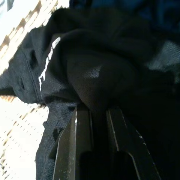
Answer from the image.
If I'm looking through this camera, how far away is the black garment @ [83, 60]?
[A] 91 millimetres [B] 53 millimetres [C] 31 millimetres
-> A
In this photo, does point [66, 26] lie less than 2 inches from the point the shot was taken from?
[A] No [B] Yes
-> A
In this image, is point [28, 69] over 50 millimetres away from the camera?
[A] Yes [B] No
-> A
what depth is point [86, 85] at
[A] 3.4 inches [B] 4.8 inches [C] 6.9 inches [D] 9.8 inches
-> A
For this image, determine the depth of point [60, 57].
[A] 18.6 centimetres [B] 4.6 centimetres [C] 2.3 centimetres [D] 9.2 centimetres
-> D
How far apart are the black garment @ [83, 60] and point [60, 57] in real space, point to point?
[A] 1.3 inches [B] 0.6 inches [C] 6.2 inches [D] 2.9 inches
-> B
